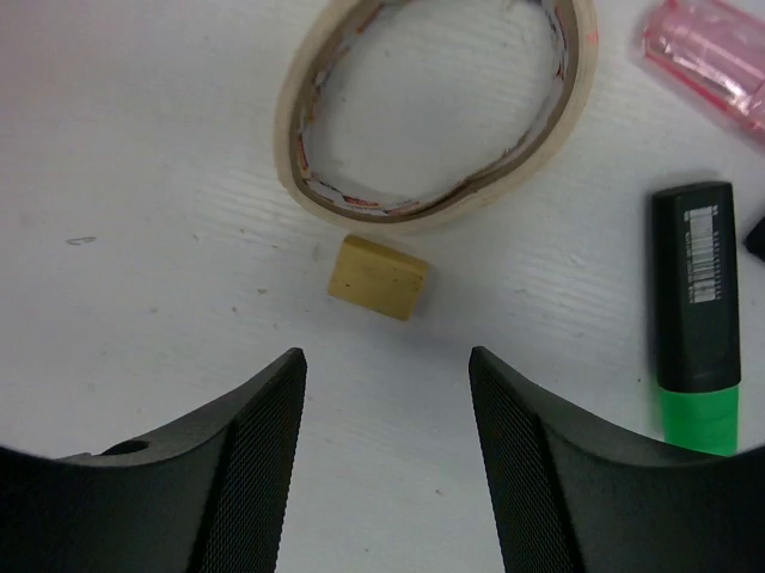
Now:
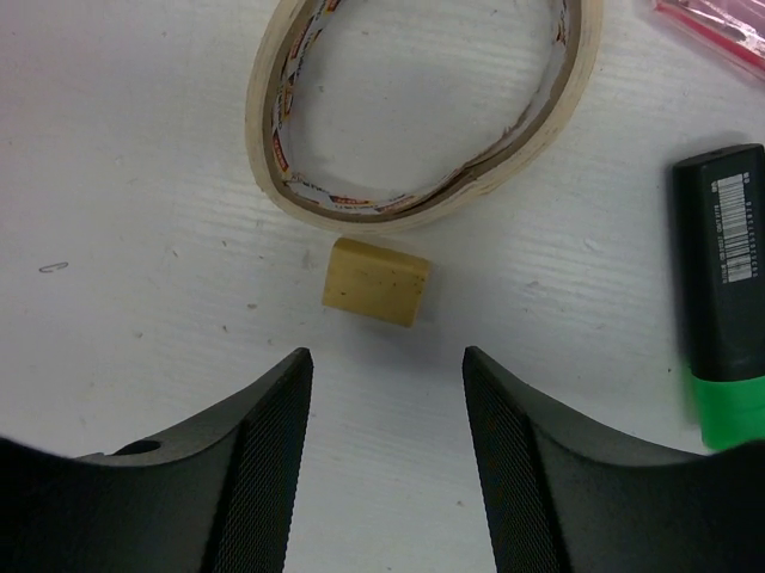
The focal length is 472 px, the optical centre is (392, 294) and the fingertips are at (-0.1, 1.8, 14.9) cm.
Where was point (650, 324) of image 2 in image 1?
[625, 336]
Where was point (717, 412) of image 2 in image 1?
[679, 421]
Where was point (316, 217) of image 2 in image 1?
[330, 214]
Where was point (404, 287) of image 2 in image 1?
[404, 284]
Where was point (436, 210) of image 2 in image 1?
[439, 217]
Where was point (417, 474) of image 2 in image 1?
[402, 461]
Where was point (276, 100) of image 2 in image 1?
[303, 107]
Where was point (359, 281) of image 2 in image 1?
[363, 276]
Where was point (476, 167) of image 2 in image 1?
[477, 181]
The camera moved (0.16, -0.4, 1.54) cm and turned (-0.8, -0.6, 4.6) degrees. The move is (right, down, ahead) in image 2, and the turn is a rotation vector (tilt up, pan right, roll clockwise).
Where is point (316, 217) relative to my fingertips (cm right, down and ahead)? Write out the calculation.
Match in image 1: (330, 214)
Lens distortion: small
Without the rotation = (330, 214) rotated by (0.8, 0.6, -4.6) degrees = (328, 212)
Shift in x = 328 - 316 = 12 px
Pixels from centre = 328 - 392 = -64 px
Depth = (focal length * move right - pixels from centre * move ahead) / shift = (472 * 0.16 - (-64) * 1.54) / 12 = (75.52 - (-98.56)) / 12 = 174.08 / 12 = 14.5 cm
Right of the camera = (x - centre x) * depth / focal length = (316 - 392) * 14.5 / 472 = -2.3 cm
Down from the camera = (y - centre y) * depth / focal length = (217 - 294) * 14.5 / 472 = -2.4 cm
From the fingertips = (right, down, depth) - fingertips = (-2.3, -2.4, 14.5) - (-0.1, 1.8, 14.9) = (-2.2, -4.2, -0.4) cm
Between the fingers? no
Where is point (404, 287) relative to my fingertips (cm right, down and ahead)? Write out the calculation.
Match in image 1: (404, 284)
Lens distortion: small
Without the rotation = (404, 284) rotated by (0.8, 0.6, -4.6) degrees = (408, 276)
Shift in y = 276 - 287 = -11 px
Pixels from centre = 276 - 294 = -18 px
Depth = (focal length * move down - pixels from centre * move ahead) / shift = (472 * (-0.4) - (-18) * 1.54) / (-11) = (-188.8 - (-27.72)) / (-11) = -161.08 / (-11) = 14.6 cm
Right of the camera = (x - centre x) * depth / focal length = (404 - 392) * 14.6 / 472 = 0.4 cm
Down from the camera = (y - centre y) * depth / focal length = (287 - 294) * 14.6 / 472 = -0.2 cm
From the fingertips = (right, down, depth) - fingertips = (0.4, -0.2, 14.6) - (-0.1, 1.8, 14.9) = (0.5, -2.0, -0.3) cm
Between the fingers? maybe
